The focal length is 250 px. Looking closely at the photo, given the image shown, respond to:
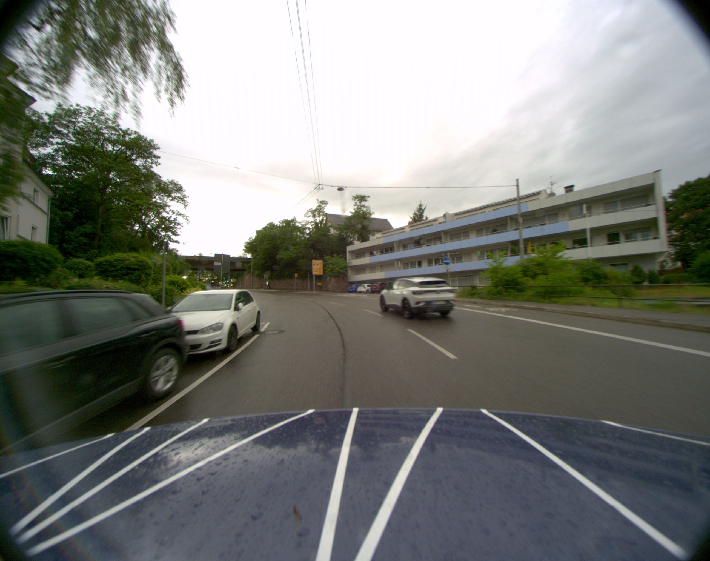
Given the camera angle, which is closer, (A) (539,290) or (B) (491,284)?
(A) (539,290)

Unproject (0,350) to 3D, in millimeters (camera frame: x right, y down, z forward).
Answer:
(-3731, 705, 2613)

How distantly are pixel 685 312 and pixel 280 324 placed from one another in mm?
13540

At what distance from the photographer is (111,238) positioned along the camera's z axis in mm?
27769

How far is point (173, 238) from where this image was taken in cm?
4973

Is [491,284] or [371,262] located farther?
[371,262]

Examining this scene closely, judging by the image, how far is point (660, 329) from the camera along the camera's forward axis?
641 cm

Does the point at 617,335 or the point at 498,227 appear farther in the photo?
the point at 498,227

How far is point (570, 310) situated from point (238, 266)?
257ft

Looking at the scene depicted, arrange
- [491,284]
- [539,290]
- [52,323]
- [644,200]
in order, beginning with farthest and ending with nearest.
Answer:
[644,200] > [491,284] > [539,290] > [52,323]

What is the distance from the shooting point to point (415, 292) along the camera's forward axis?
29.9ft

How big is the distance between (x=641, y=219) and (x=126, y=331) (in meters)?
31.8

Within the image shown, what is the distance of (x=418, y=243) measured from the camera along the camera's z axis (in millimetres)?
40159

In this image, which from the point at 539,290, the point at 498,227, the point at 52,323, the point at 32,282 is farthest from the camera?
the point at 498,227

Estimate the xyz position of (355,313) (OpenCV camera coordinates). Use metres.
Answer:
(-0.02, 1.56, 12.98)

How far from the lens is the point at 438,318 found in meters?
8.06

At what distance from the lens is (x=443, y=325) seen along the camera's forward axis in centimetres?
869

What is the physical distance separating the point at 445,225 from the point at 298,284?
99.3 ft

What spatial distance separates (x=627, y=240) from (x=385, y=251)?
27.9 meters

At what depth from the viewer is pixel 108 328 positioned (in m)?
3.18

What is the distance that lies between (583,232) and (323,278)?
34.3 metres

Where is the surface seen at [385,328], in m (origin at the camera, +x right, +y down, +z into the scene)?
(1.01, 1.57, 8.58)

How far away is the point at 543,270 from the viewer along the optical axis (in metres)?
13.4
